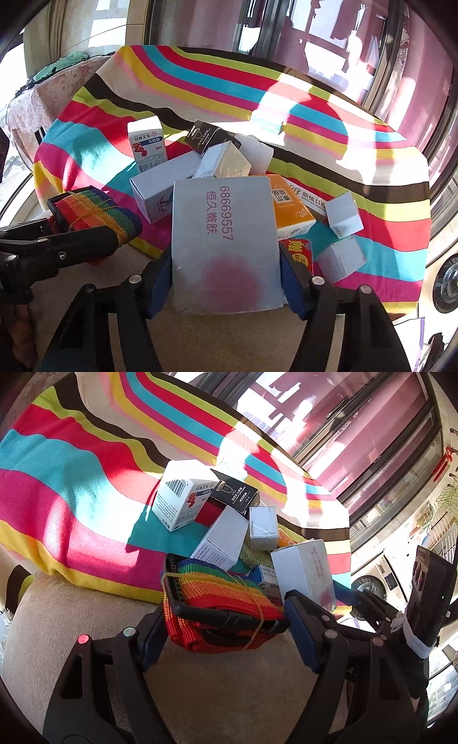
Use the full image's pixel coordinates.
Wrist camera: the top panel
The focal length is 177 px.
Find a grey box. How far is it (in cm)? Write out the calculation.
Location: (225, 243)
Opposite edges: (171, 249), (278, 241)
Apparent span = √((278 - 171)² + (249 - 241)²) = 107 px
Physical span ≈ 6.1 cm
Distance from the camera = focal length × physical span / apparent span = 177 × 6.1 / 107 = 10.1 cm
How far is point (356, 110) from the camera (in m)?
0.397
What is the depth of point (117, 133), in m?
0.228
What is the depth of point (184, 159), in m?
0.179
